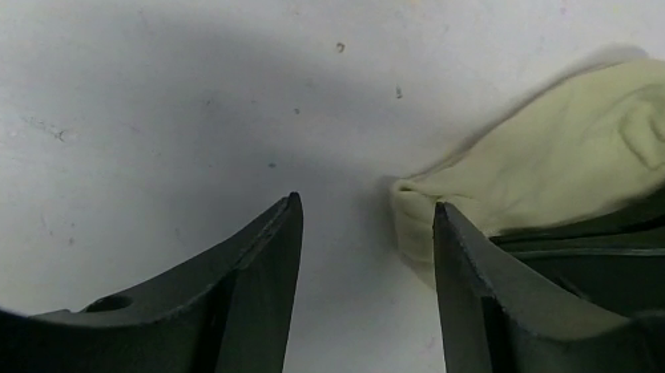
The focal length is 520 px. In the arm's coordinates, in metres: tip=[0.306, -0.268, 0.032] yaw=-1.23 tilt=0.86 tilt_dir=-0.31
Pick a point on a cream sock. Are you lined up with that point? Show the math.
Cream sock: at (563, 148)
Spot straight below the gripper: (333, 192)
Gap right in the picture ≈ 0.098 m
Gap up in the picture ≈ 0.004 m
Picture right, in the arm's axes = (cos(yaw), sin(yaw)) = (cos(-1.23), sin(-1.23)) = (0.334, -0.942)
Picture up, in the arm's axes = (-sin(yaw), cos(yaw)) = (0.942, 0.334)
Move = gap right * picture right + gap up * picture up = 0.098 * (0.334, -0.942) + 0.004 * (0.942, 0.334) = (0.037, -0.091) m
Target = tip + move = (0.306, -0.268) + (0.037, -0.091) = (0.343, -0.359) m
Length of the move = sqrt(0.037^2 + (-0.091)^2) = 0.098 m
Lined up (within 0.02 m)? 0.098 >= 0.02, so no
